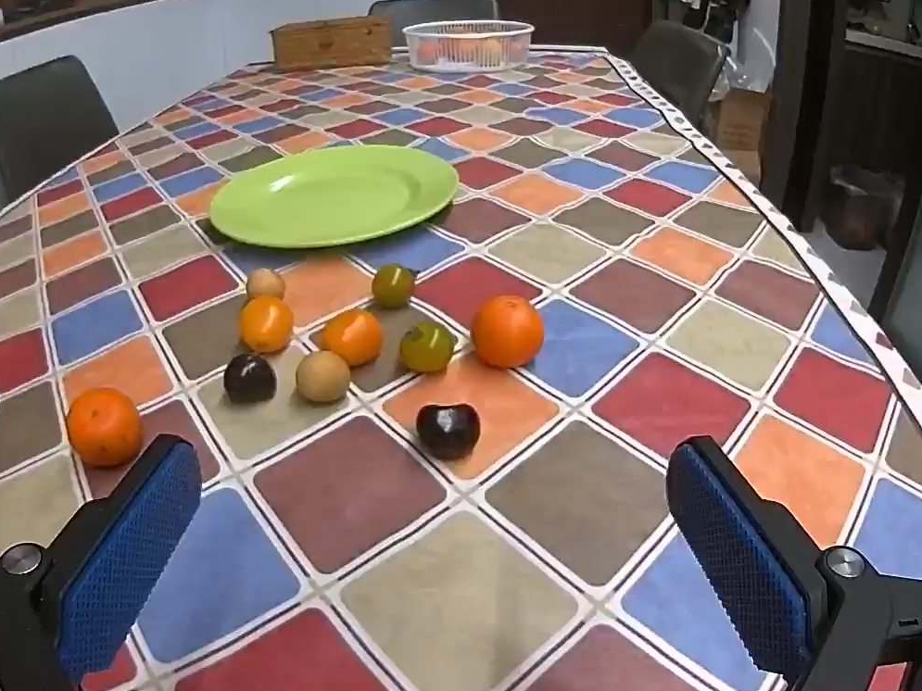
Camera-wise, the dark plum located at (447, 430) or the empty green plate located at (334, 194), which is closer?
the dark plum
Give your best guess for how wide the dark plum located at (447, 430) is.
about 2.8 cm
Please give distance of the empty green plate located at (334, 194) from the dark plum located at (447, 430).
about 32.6 cm
